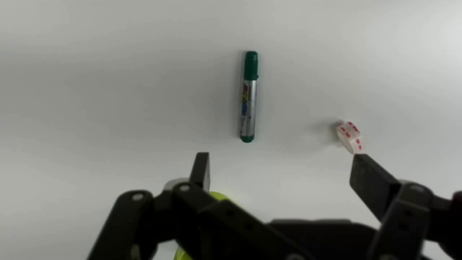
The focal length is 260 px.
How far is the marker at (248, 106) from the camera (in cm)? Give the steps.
Physical span ≈ 11.8 cm
Opposite edges: (246, 142), (252, 51)
Span in the image = √((252 − 246)² + (142 − 51)²) = 91 px
Distance from the camera = focal length × physical span ÷ span in the image = 260 × 11.8 ÷ 91 = 33.7 cm
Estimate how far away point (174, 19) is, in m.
0.30
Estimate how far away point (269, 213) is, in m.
0.44
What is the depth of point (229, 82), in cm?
33.8
